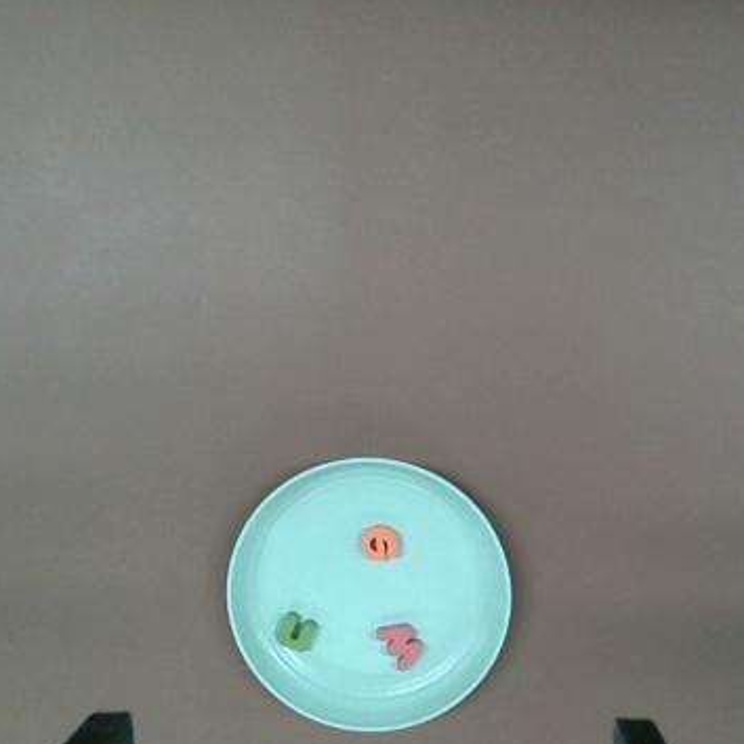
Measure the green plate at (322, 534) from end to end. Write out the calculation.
Real size ≈ 19.9 cm
Opposite edges: (228, 595), (511, 595)
Size in pixels = 511 - 228 = 283 px
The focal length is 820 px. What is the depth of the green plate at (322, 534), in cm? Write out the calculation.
Depth = focal length * real size / size in pixels = 820 * 19.9 / 283 = 57.7 cm
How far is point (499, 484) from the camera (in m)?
0.576
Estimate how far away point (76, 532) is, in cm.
59.4
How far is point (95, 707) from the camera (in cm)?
61.2
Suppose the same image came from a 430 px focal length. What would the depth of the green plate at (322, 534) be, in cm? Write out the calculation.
Depth = focal length * real size / size in pixels = 430 * 19.9 / 283 = 30.2 cm
